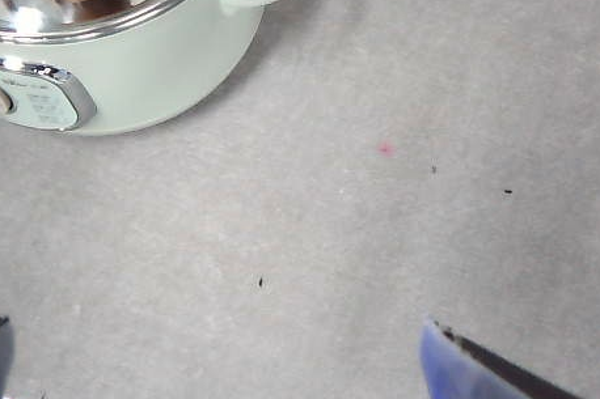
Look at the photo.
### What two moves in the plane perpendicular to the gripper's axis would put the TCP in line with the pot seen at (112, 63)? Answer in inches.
Left 2.5 in, then up 1.4 in.

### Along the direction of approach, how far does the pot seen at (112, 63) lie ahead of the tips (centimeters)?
About 22.3 cm.

